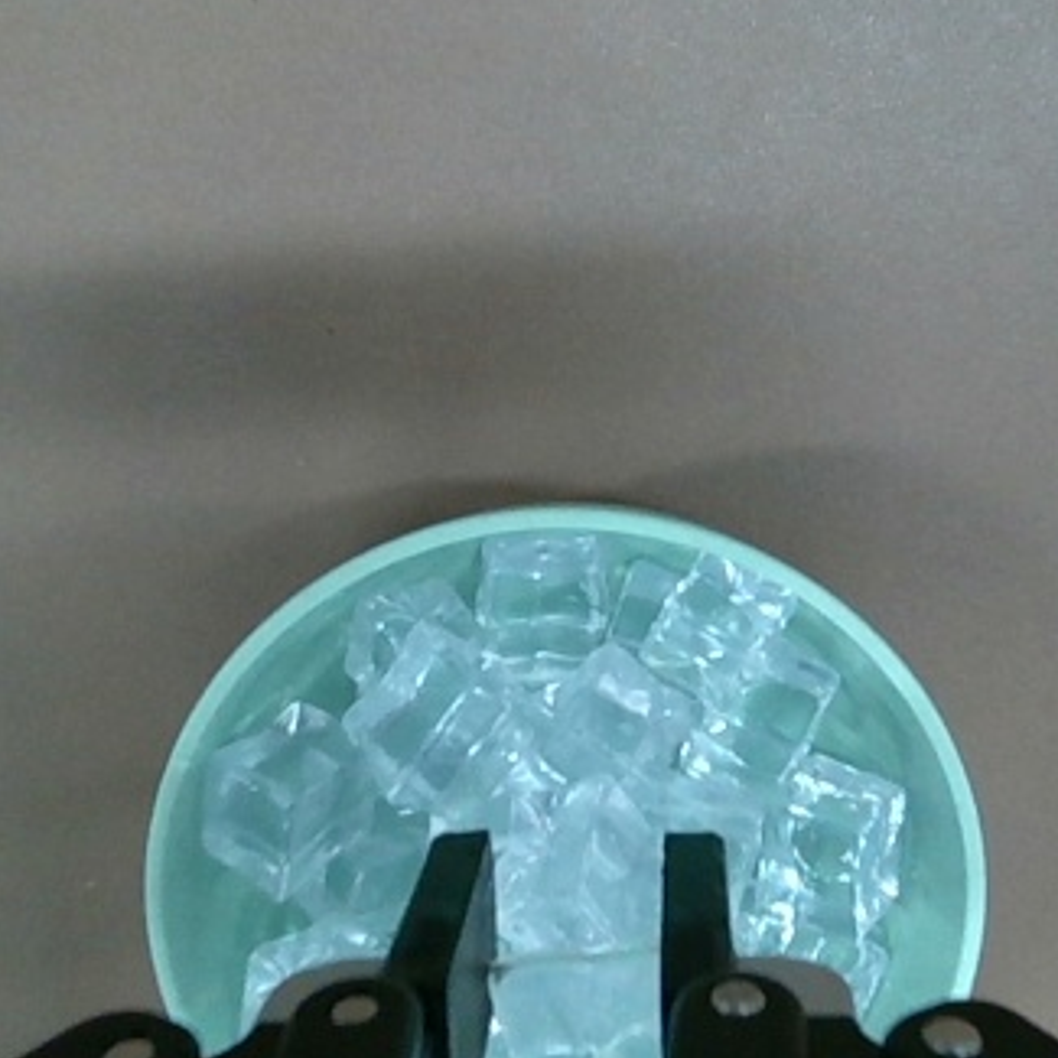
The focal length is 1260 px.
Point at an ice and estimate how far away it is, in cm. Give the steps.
Pixel: (545, 584)
Edges: (480, 613), (607, 608)
Size in the image = sqrt((607 - 480)^2 + (613 - 608)^2) = 127 px
True size ≈ 2.1 cm
Depth = focal length * true size / size in the image = 1260 * 2.1 / 127 = 20.8 cm
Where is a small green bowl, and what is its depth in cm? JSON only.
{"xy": [206, 919], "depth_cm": 20.6}
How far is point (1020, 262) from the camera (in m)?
0.234
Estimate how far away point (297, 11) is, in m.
0.223
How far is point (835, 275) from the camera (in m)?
0.234
